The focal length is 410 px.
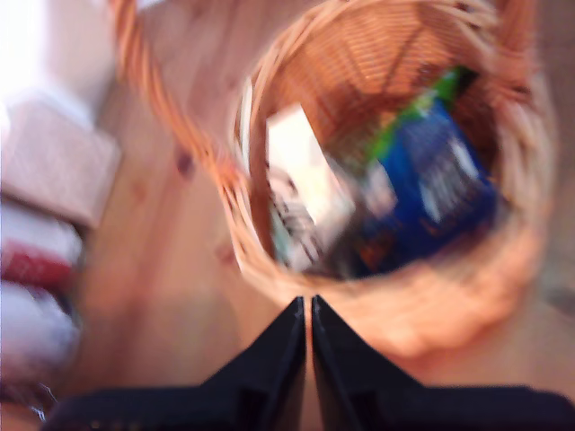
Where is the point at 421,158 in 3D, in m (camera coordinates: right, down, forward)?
(0.072, -0.035, 0.229)

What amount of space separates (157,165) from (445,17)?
371mm

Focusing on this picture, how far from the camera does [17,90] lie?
0.514 meters

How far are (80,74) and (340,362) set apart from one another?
0.645 m

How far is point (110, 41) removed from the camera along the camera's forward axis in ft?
2.085

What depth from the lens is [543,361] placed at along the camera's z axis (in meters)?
0.245

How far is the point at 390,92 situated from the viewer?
31.9 centimetres

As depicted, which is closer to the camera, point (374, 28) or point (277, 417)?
point (277, 417)

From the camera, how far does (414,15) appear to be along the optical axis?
0.831 feet

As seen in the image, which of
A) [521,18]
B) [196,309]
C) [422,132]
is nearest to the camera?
[521,18]

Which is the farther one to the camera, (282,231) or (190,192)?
(190,192)

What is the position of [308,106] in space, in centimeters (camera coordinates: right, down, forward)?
(1.2, -8.9, 31.7)

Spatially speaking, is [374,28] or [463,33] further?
[374,28]

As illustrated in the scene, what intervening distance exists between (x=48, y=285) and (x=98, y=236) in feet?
0.252

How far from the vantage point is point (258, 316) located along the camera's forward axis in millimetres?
351

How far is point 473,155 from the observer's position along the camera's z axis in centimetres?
19.9

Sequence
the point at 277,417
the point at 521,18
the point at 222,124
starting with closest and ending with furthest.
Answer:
the point at 277,417, the point at 521,18, the point at 222,124

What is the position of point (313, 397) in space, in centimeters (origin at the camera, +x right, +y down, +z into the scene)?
(1.4, 13.2, 30.4)

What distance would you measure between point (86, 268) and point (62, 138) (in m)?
0.156

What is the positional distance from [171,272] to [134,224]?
0.099m

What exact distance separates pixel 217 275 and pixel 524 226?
28.2 cm

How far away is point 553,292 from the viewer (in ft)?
0.831

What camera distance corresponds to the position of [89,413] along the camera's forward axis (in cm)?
5.4
